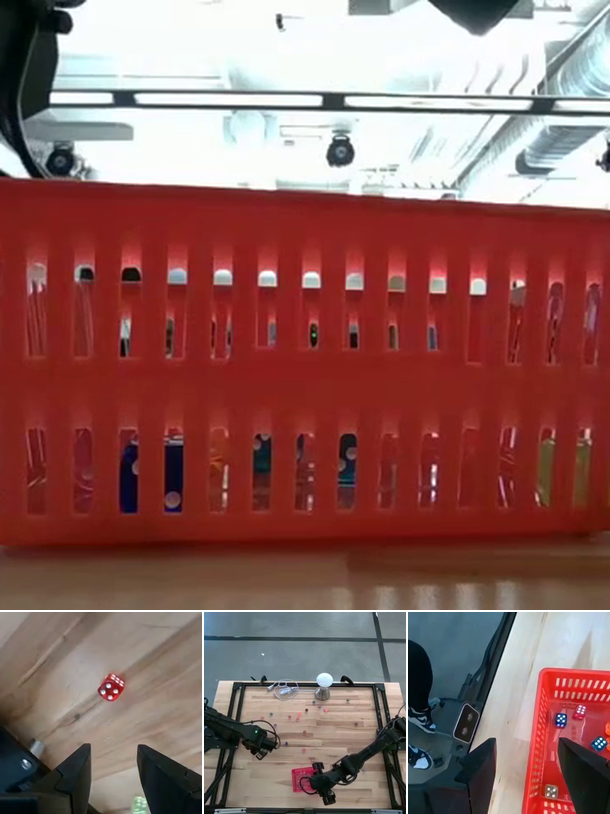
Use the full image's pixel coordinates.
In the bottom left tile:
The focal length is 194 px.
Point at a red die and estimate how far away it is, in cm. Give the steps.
Pixel: (111, 687)
Edge pixels: (104, 699), (118, 676)
Span in the image = sqrt((118 - 104)^2 + (699 - 676)^2) = 27 px
True span ≈ 1.8 cm
Depth = focal length * true span / span in the image = 194 * 1.8 / 27 = 12.9 cm
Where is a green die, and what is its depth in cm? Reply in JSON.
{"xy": [139, 804], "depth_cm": 21.0}
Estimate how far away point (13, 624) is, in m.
0.134
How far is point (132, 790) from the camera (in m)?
0.201
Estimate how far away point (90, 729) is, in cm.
17.0
